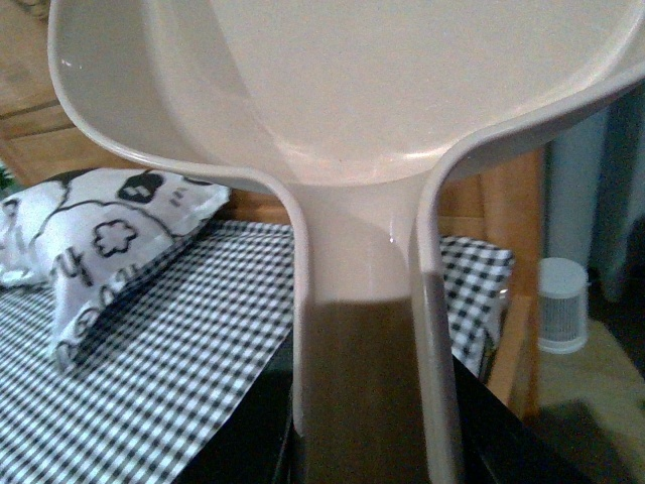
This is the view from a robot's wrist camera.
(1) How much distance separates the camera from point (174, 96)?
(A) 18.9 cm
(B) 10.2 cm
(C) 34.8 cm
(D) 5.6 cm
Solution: (A)
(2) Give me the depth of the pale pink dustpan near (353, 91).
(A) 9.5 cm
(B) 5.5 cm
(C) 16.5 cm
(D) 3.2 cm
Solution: (C)
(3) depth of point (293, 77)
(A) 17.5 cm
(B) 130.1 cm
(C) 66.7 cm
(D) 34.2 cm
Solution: (A)
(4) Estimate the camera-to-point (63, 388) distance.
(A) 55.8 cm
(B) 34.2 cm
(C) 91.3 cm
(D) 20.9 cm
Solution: (A)
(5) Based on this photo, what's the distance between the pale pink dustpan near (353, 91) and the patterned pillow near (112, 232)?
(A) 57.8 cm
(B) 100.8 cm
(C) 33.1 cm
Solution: (A)
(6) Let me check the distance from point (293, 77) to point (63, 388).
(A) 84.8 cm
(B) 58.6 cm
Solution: (B)
